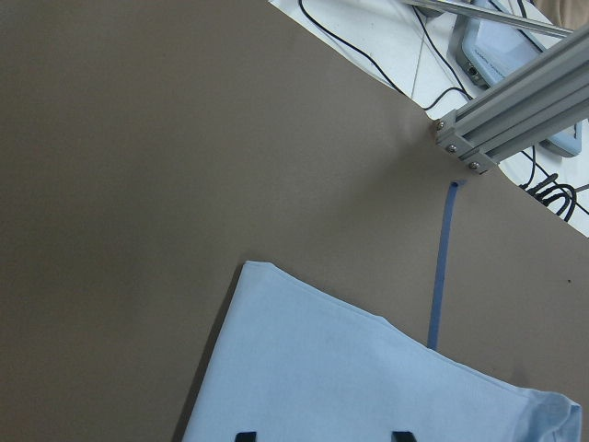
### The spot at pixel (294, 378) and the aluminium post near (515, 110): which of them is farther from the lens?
the aluminium post near (515, 110)

